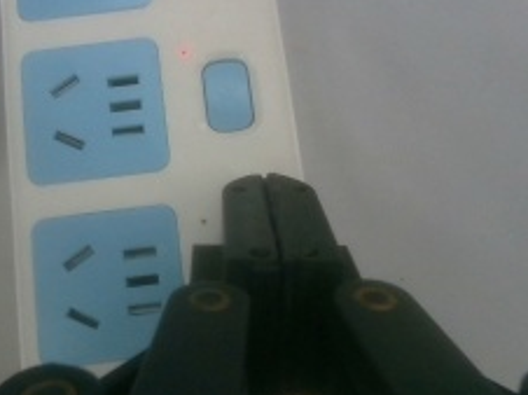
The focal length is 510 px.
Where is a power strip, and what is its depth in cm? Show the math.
Position in the image: (148, 96)
Opposite edges: (10, 137), (292, 120)
Span in the image = sqrt((292 - 10)^2 + (137 - 120)^2) = 283 px
Physical span: about 6.8 cm
Depth = focal length * physical span / span in the image = 510 * 6.8 / 283 = 12.3 cm
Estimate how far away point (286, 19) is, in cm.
15.6
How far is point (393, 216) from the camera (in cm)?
14.7
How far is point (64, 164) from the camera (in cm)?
12.0
